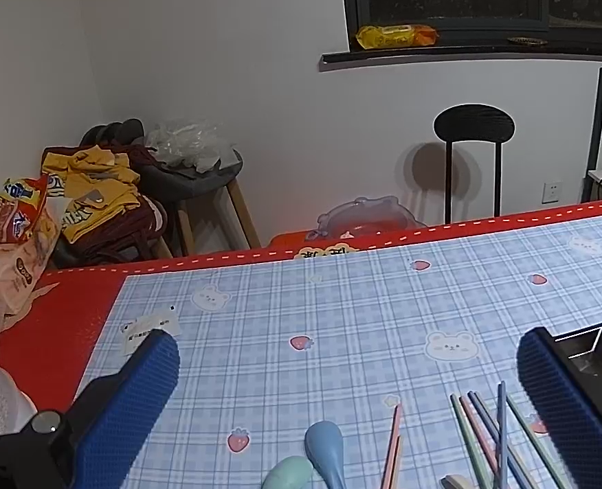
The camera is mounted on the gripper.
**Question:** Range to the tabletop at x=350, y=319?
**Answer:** roughly 56.0 cm

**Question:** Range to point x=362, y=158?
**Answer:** roughly 139.5 cm

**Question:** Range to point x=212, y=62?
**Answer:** roughly 122.0 cm

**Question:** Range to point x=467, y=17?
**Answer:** roughly 122.0 cm

